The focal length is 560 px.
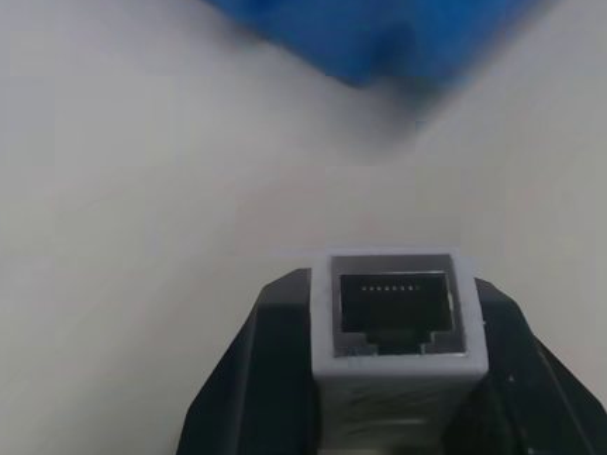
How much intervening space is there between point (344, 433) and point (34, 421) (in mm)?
54

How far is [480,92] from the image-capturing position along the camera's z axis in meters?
0.153

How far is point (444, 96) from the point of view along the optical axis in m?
0.151

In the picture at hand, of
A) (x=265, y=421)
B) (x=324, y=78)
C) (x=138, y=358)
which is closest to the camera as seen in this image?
(x=265, y=421)

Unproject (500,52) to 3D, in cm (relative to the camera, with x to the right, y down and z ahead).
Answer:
(5.9, -5.2, 16.4)

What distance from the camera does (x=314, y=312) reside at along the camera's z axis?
0.231 feet

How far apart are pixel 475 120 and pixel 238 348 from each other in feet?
0.338

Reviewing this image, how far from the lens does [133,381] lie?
0.100 m

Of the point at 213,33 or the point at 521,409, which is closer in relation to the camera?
the point at 521,409

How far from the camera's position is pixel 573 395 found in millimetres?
63

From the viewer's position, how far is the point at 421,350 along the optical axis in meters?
0.066

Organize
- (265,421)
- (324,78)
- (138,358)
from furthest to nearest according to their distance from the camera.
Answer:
(324,78) > (138,358) > (265,421)

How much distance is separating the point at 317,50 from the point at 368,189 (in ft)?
0.142

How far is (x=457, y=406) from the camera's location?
0.238ft

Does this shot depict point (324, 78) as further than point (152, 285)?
Yes

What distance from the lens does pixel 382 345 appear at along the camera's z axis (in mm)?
66

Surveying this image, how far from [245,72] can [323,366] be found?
0.104 meters

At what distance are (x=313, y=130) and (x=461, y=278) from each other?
0.077m

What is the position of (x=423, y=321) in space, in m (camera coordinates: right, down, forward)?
(0.015, 0.012, 0.068)

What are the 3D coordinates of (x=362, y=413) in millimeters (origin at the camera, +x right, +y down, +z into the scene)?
(8, 25, 74)

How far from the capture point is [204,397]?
64 mm

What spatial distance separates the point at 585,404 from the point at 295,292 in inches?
1.55
